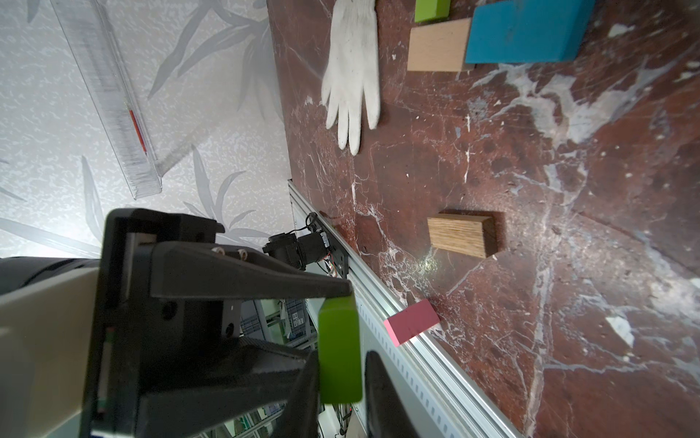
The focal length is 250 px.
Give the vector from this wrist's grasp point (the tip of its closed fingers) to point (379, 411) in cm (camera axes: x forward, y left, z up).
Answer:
(-2.8, -1.0, 0.2)

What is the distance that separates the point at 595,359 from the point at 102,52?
2.835 ft

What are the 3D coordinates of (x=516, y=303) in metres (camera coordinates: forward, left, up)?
(0.199, -0.141, -0.062)

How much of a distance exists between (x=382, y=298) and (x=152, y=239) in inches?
13.83

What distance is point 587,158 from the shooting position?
0.139 m

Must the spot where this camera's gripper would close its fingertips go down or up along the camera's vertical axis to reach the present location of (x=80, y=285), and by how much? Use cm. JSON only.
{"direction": "up", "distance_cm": 2.4}

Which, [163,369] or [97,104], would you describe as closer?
[163,369]

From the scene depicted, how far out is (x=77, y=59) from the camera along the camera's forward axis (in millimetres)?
504

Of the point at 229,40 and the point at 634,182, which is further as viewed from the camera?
the point at 229,40

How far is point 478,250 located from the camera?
0.202m

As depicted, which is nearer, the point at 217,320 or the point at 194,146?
the point at 217,320

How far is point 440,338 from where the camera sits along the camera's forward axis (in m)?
0.298

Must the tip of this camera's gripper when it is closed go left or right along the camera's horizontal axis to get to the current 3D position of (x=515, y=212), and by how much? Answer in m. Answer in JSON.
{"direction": "right", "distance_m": 0.128}

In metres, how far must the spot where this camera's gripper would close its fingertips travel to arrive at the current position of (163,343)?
0.076

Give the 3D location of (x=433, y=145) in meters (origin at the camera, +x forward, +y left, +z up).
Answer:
(0.235, -0.088, 0.066)

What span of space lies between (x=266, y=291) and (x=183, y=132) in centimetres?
70.2

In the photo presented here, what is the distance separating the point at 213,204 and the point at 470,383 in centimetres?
74.5

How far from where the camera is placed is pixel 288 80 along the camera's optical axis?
1.852 ft

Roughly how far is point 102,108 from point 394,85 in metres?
0.646

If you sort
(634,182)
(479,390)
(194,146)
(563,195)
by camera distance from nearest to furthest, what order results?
(634,182) → (563,195) → (479,390) → (194,146)

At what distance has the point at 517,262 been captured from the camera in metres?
0.191

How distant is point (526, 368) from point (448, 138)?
193 mm

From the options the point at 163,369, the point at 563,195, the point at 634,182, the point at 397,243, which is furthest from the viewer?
the point at 397,243

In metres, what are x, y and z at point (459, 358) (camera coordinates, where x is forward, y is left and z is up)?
(0.277, -0.132, -0.145)

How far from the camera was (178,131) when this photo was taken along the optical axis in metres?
0.637

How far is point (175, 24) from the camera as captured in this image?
1.815 ft

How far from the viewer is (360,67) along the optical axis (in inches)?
11.64
